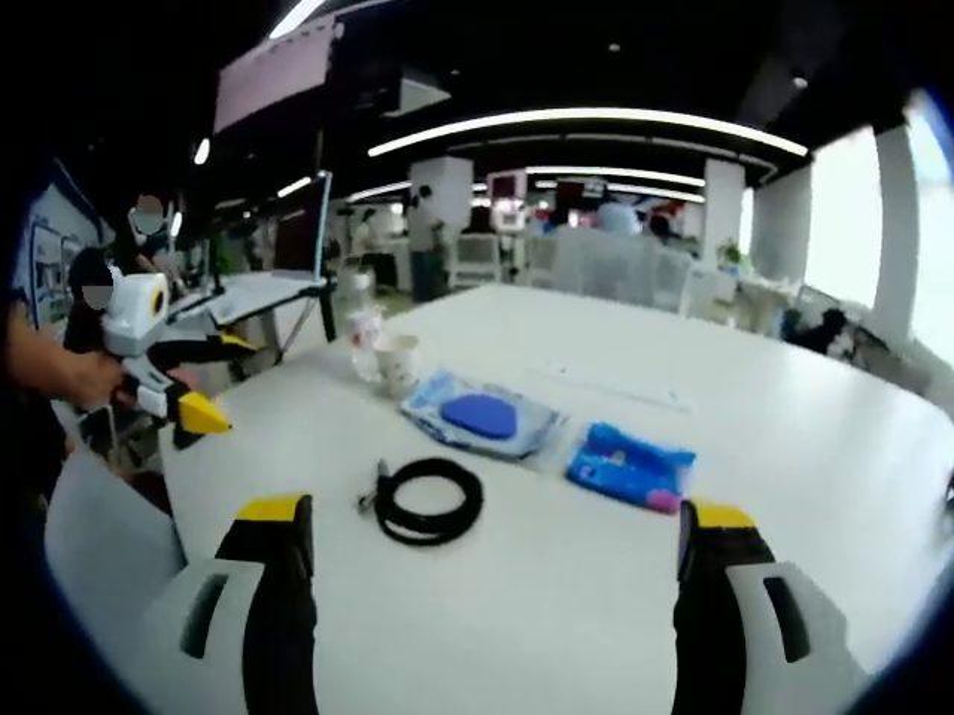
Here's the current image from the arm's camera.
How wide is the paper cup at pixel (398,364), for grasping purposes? 0.061 m
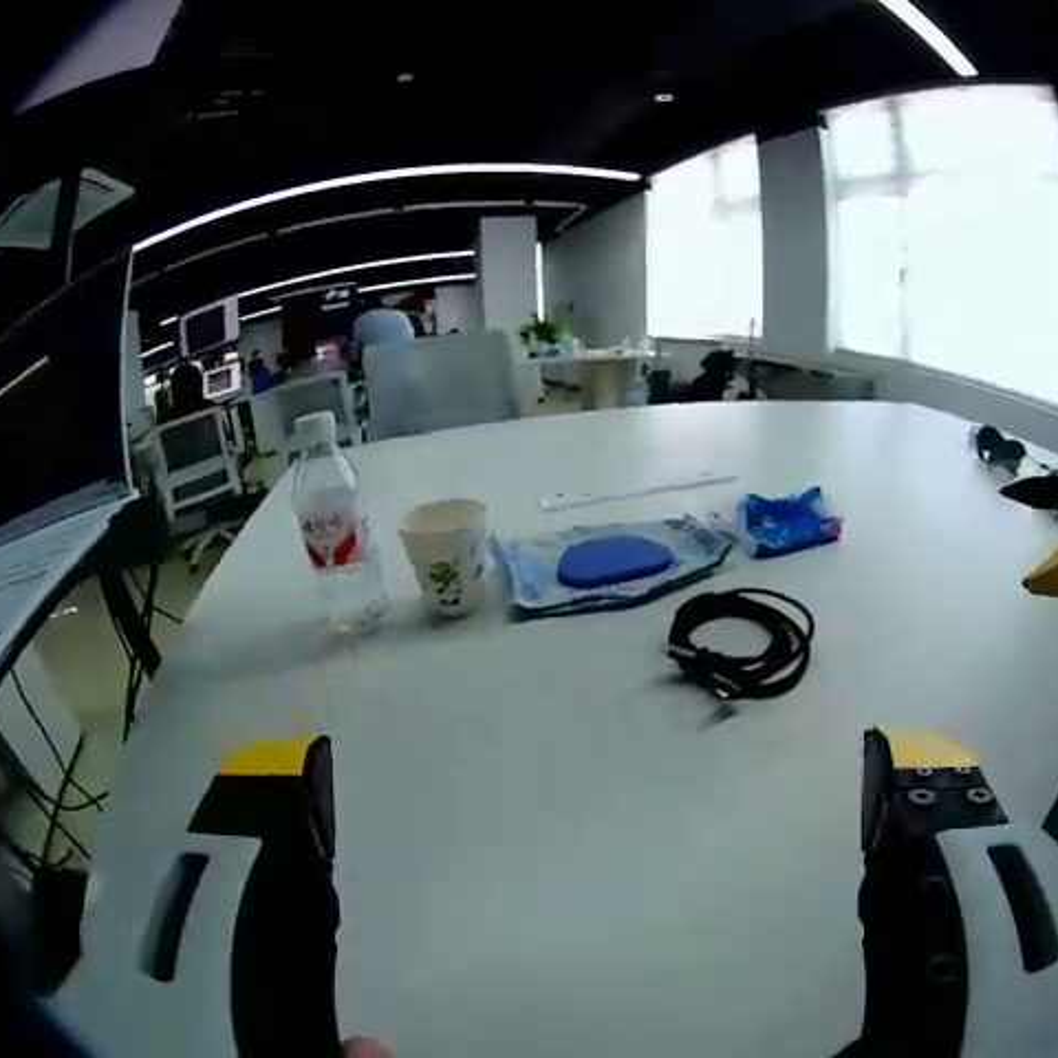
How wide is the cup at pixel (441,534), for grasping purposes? 0.059 m
